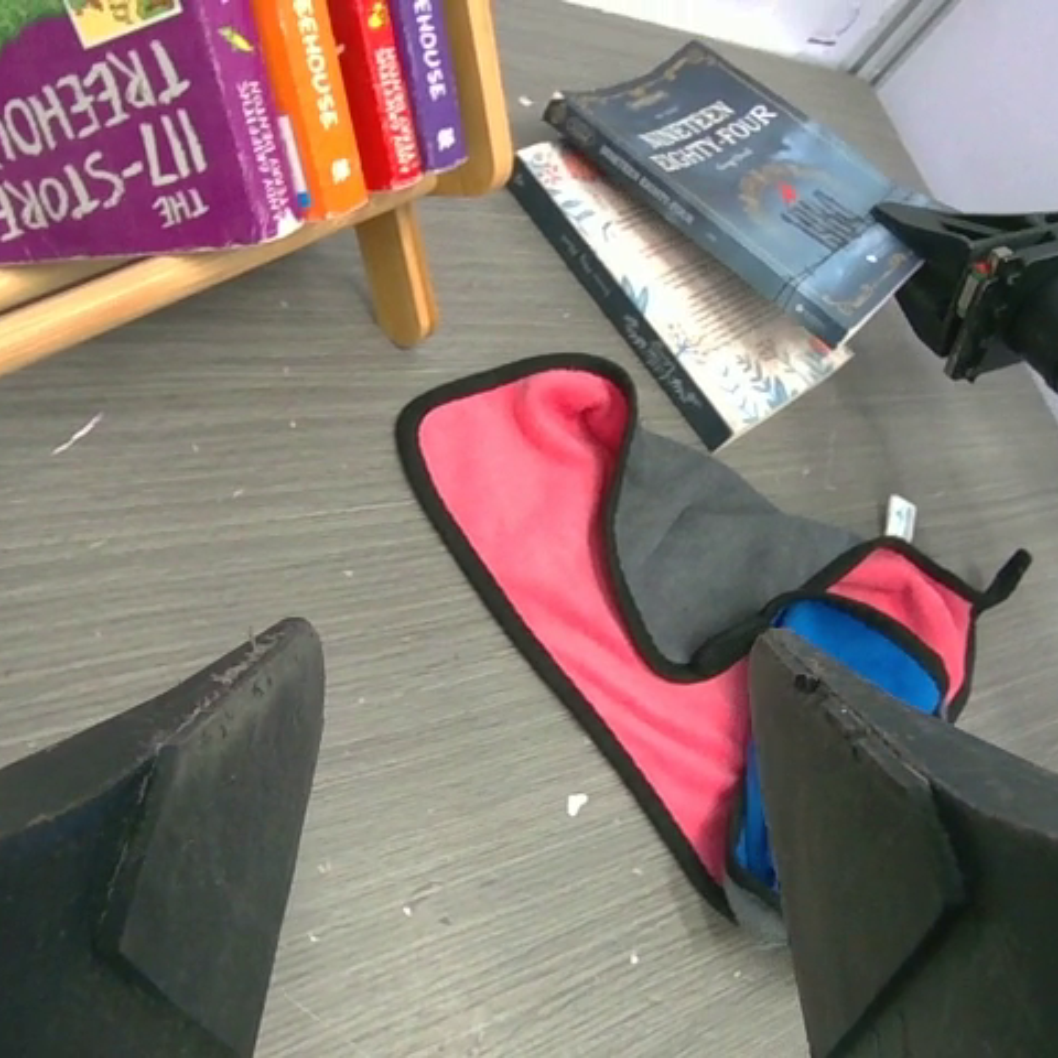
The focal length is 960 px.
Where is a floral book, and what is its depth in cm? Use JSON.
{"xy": [732, 358], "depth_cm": 52.3}
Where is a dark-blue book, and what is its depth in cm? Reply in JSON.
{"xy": [746, 175], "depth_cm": 54.2}
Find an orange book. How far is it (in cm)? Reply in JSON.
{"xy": [325, 153], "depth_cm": 30.0}
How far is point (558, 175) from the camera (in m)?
0.526
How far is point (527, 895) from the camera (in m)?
0.362
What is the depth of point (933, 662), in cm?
43.5
